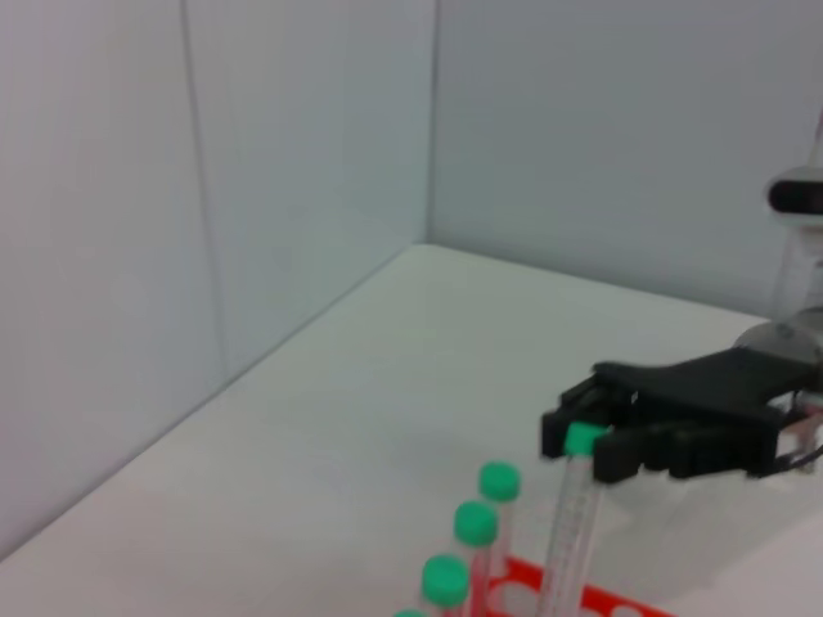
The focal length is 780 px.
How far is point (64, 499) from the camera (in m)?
0.521
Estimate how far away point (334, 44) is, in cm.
65.6
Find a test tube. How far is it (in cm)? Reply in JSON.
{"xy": [444, 590], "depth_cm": 33.3}
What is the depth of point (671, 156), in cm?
78.4
